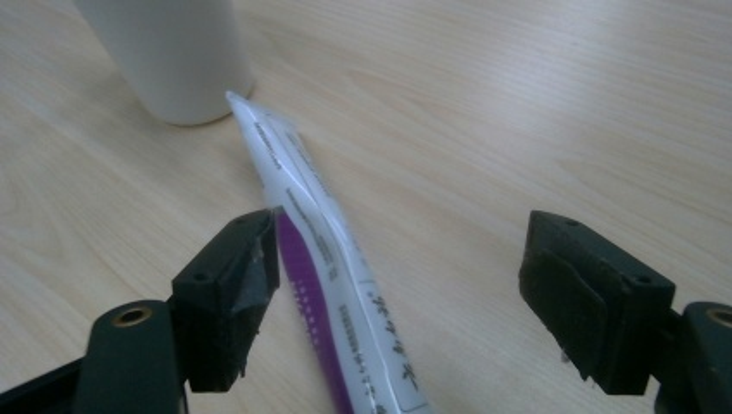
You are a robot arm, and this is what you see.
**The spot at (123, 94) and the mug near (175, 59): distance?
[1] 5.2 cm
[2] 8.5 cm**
2

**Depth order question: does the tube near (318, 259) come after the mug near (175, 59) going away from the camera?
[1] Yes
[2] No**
2

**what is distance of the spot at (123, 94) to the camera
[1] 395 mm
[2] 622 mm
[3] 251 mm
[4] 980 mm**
3

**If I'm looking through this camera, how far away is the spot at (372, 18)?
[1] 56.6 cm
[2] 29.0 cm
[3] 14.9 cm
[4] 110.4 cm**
2

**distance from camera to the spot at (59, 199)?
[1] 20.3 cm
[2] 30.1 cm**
1

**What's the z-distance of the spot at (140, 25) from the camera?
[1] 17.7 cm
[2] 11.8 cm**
1

